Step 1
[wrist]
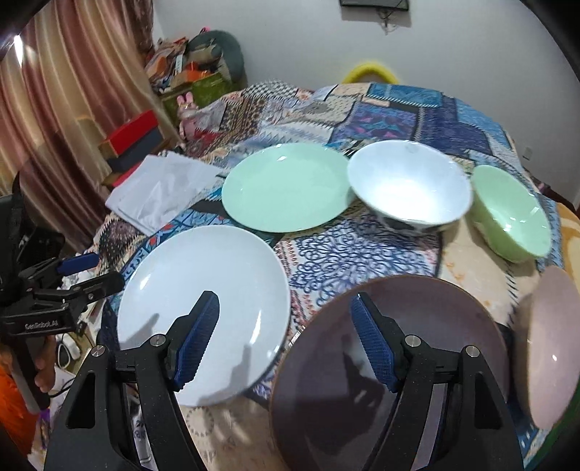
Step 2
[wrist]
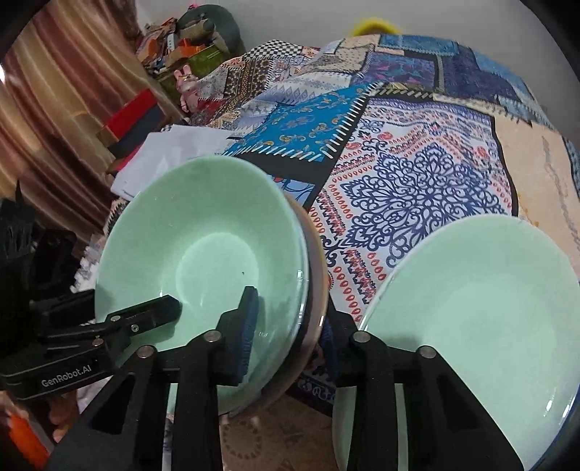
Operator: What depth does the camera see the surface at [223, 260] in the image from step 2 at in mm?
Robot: 140 millimeters
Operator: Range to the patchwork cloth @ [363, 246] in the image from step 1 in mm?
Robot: 202 millimeters
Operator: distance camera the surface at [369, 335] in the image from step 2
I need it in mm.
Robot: 75 millimeters
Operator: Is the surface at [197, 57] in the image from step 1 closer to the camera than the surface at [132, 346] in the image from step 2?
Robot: no
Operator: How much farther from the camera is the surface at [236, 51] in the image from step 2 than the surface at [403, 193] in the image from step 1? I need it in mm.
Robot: 811 millimeters
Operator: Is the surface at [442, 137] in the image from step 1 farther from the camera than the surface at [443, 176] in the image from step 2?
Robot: yes
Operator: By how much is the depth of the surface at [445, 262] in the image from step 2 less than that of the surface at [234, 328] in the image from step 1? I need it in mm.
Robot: 95 millimeters
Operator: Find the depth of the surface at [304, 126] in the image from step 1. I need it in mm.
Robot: 478 millimeters
